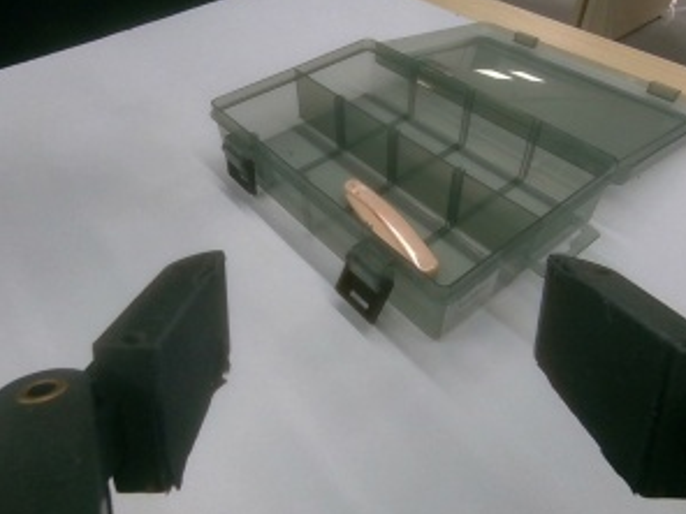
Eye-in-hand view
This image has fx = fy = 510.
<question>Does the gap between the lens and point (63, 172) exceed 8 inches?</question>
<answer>Yes.</answer>
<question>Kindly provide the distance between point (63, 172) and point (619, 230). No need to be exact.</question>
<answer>My estimate is 14 inches.</answer>
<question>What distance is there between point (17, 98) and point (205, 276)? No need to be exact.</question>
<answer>~16 inches</answer>
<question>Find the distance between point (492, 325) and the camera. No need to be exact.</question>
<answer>It's 9 inches away.</answer>
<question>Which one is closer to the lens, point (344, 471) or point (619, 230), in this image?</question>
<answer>Pretty sure it's point (344, 471).</answer>
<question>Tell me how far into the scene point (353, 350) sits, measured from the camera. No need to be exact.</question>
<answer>Estimated at 9 inches.</answer>
